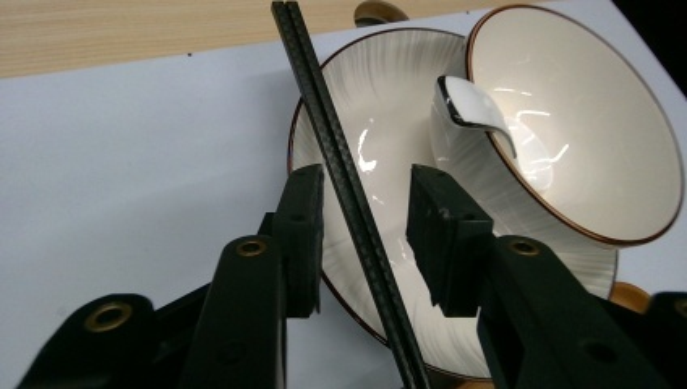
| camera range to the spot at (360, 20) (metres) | 0.26 |
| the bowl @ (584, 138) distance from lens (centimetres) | 18 |
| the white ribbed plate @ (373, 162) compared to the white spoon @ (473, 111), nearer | white spoon |
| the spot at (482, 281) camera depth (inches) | 3 |
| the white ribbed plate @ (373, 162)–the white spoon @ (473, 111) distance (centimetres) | 8 |
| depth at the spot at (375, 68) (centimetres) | 19 |
